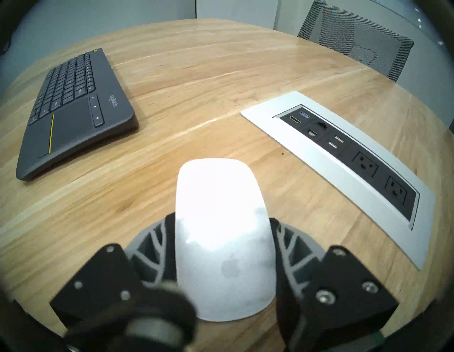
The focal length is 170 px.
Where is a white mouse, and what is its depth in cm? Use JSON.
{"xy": [224, 245], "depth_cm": 9.8}
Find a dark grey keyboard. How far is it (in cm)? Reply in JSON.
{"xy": [68, 81], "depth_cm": 21.8}
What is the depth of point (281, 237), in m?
0.091
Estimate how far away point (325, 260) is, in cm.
6.5
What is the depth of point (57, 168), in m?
0.139
